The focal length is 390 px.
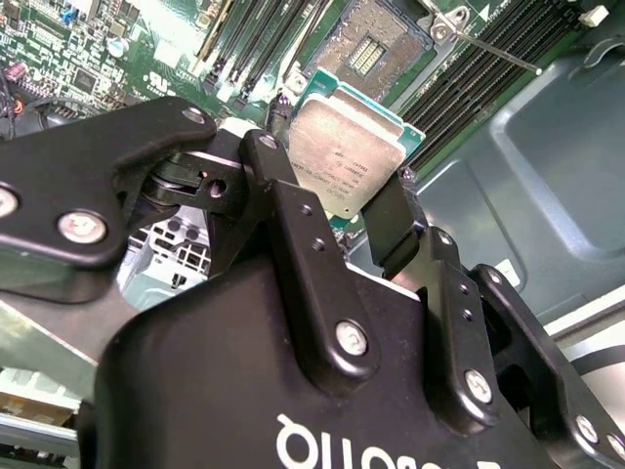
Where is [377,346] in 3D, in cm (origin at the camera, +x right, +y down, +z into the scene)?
(1.2, 2.0, 6.9)

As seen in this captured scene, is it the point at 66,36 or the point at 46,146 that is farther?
the point at 66,36

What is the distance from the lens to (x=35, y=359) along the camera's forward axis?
2.43 inches

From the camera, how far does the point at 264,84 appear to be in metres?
0.238

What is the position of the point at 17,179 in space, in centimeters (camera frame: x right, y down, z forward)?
(-4.7, -0.9, 6.2)

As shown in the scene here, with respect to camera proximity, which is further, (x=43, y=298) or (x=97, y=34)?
(x=97, y=34)

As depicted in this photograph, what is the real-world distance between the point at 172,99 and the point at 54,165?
0.158 feet

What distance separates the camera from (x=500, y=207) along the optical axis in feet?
0.700

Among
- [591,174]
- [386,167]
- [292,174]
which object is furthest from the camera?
[591,174]

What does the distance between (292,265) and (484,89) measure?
0.216m

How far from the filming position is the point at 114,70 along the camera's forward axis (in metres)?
0.233

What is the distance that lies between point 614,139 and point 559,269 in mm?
70

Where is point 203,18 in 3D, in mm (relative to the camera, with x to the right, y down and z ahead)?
(-59, -120, 213)

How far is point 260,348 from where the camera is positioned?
0.065m

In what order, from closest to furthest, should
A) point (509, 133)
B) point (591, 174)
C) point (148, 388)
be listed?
point (148, 388) < point (591, 174) < point (509, 133)

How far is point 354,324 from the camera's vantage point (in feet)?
0.229

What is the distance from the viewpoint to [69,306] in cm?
6.2

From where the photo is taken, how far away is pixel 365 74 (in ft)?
0.750

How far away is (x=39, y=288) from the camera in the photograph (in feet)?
0.193

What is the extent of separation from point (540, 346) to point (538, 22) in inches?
7.57

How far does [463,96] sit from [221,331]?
0.757ft

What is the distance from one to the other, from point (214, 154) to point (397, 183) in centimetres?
7.3

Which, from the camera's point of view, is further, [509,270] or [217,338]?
[509,270]
